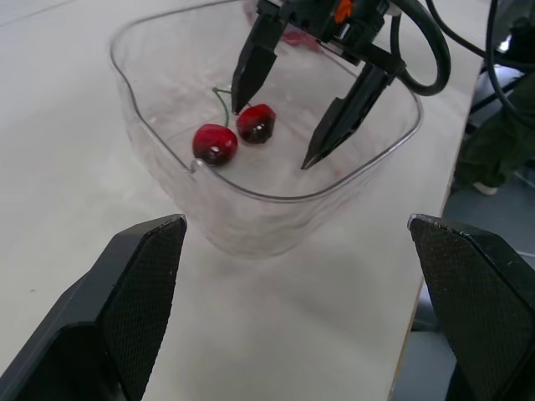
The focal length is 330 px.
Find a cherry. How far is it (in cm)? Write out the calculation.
Position in the image: (214, 141)
Edge pixels: (193, 138), (235, 152)
Span in pixels = √((235 - 193)² + (152 - 138)²) = 44 px
Actual span ≈ 3.0 cm
Depth = focal length · actual span / span in pixels = 330 · 3.0 / 44 = 22.5 cm
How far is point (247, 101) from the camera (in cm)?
25.6
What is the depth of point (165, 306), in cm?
8.4
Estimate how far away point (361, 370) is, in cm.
16.9
